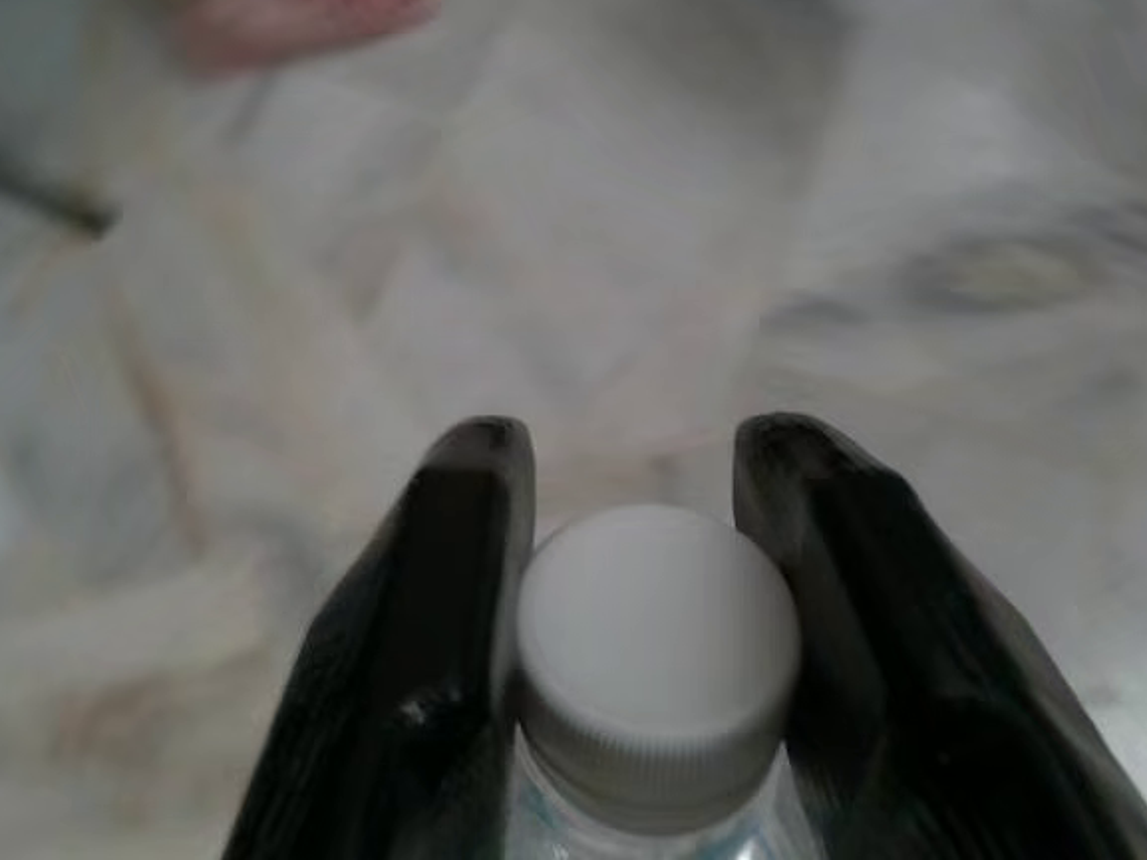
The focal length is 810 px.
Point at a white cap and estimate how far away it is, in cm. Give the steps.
Location: (658, 620)
Edges: (523, 668), (796, 668)
Span in the image = 796 - 523 = 273 px
True span ≈ 2.4 cm
Distance from the camera = focal length * true span / span in the image = 810 * 2.4 / 273 = 7.1 cm
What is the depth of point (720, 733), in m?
0.067
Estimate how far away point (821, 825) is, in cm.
7.0
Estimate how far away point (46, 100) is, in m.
0.841
